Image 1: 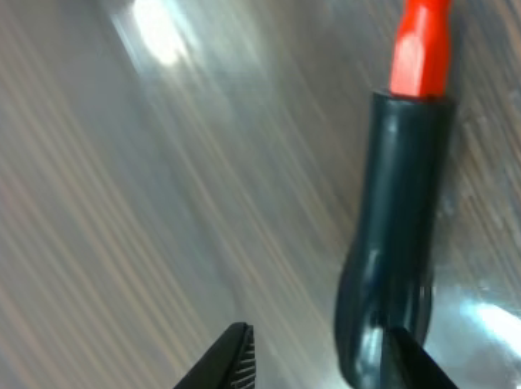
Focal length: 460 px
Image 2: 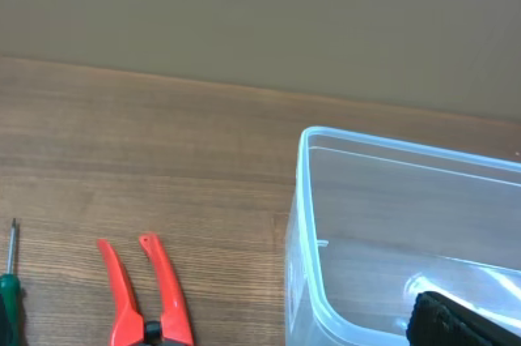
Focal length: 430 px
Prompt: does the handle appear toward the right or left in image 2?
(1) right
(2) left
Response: (2) left

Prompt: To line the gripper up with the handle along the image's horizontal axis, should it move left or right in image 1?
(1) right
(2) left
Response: (1) right

